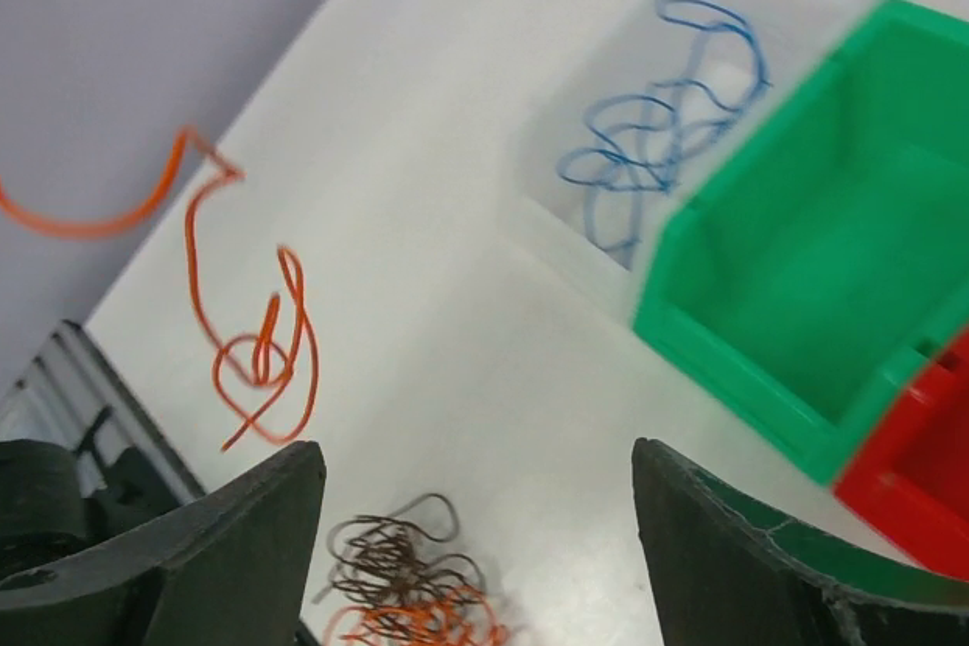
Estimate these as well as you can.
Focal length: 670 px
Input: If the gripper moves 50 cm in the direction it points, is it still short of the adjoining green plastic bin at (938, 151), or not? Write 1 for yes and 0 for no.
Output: 0
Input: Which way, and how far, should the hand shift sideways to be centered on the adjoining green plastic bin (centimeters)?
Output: Right 22.8 cm.
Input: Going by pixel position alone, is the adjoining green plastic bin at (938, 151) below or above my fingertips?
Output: Above.
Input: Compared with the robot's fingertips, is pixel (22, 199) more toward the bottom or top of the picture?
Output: Top.
